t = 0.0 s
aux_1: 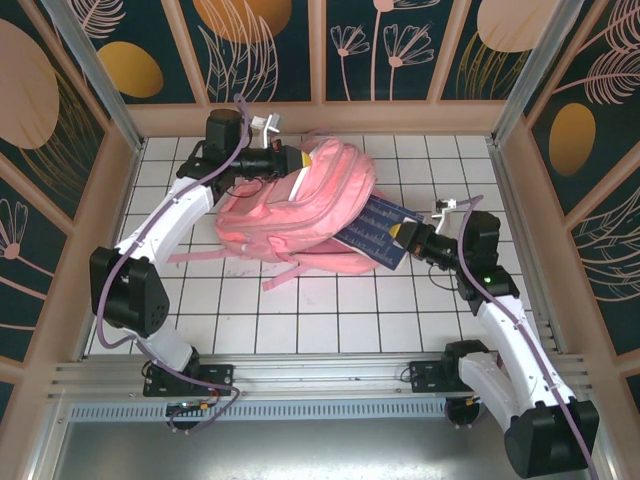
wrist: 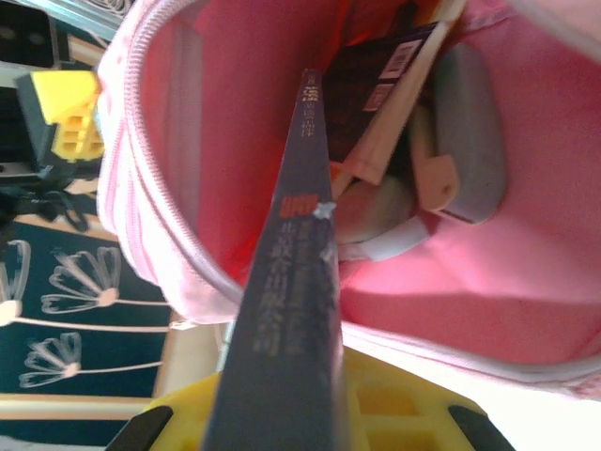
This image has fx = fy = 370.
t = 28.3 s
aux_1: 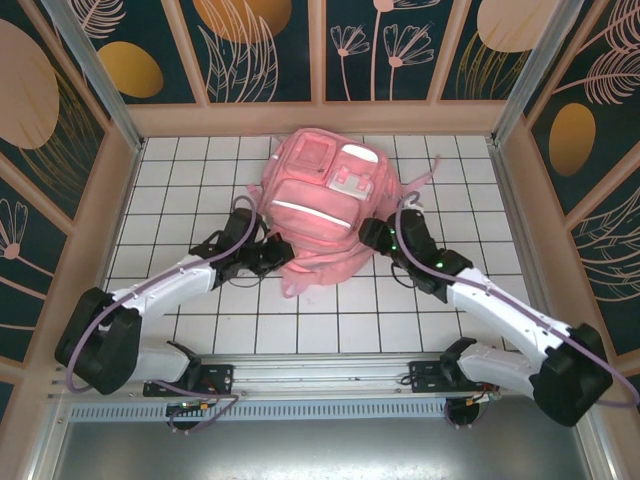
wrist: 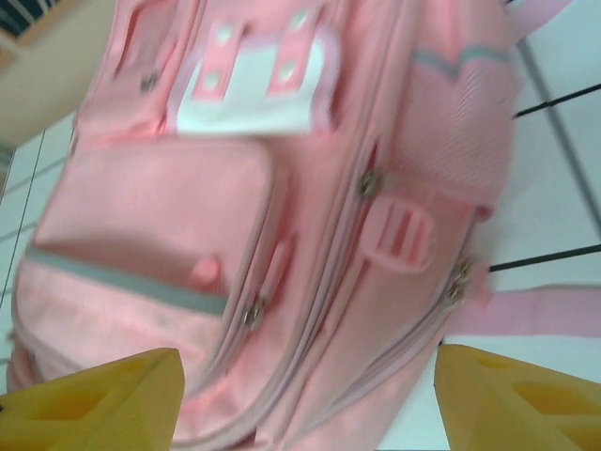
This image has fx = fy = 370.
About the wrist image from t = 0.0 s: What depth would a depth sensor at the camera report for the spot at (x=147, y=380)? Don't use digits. seven hundred seventy-one millimetres
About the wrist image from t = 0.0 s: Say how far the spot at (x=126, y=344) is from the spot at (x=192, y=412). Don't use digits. eight hundred three millimetres
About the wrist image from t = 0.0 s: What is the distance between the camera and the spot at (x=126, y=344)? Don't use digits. seven hundred fifty-nine millimetres
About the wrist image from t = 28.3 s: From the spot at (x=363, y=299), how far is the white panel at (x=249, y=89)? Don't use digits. one hundred thirty-seven millimetres
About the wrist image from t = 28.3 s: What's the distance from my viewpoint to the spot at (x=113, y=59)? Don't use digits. three hundred twenty-two millimetres
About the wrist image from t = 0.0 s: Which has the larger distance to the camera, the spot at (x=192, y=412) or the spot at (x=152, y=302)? the spot at (x=152, y=302)
